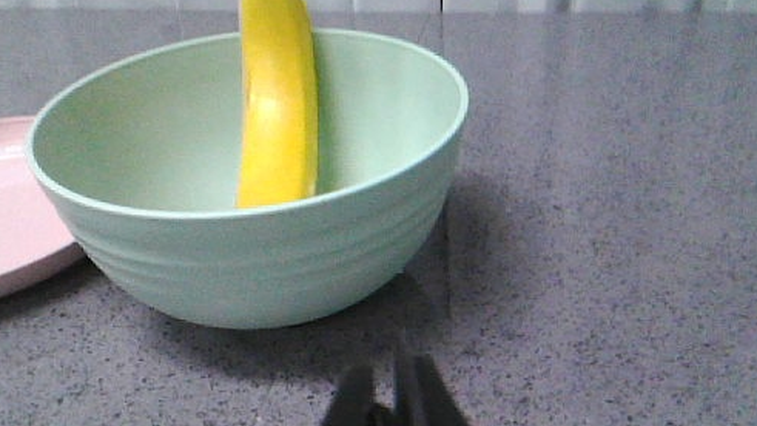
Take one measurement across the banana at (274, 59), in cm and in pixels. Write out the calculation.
Actual span ≈ 3.7 cm
Edges: (242, 60), (313, 59)
Apparent span = √((313 - 242)² + (60 - 59)²) = 71 px
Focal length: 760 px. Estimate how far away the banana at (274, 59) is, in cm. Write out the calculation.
Distance = focal length · actual span / apparent span = 760 · 3.7 / 71 = 39.6 cm
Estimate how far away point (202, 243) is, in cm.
27.4
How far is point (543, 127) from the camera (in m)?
0.53
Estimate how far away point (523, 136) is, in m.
0.52
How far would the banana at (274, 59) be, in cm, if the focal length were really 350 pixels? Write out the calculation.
Distance = focal length · actual span / apparent span = 350 · 3.7 / 71 = 18.2 cm
